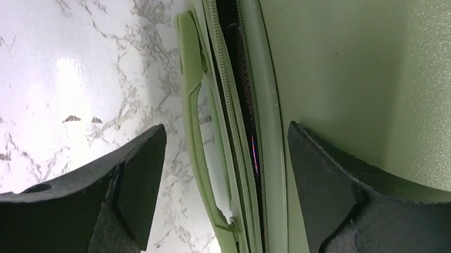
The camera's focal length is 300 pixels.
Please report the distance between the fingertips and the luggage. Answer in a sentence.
I'd put it at 65 mm.
